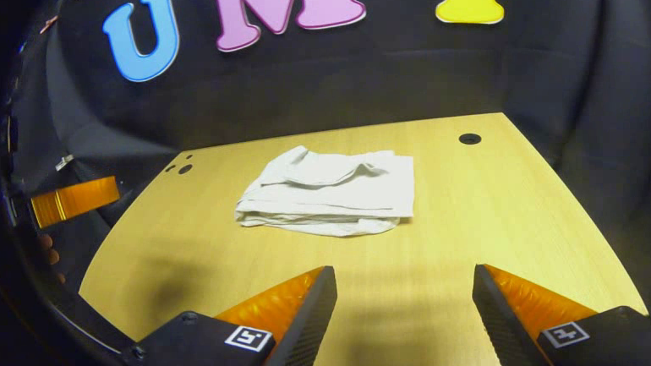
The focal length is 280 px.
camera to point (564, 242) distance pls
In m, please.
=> I'd estimate 0.269m.
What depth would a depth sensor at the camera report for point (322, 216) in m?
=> Point (322, 216) sits about 0.464m away.
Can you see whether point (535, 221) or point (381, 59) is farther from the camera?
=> Point (381, 59), I'd say.
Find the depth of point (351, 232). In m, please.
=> I'd estimate 0.430m.
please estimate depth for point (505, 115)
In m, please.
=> The camera is 0.614m from point (505, 115).
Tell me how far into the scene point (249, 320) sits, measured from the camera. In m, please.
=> Close to 0.100m.
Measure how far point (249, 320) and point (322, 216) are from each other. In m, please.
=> Estimated: 0.366m.
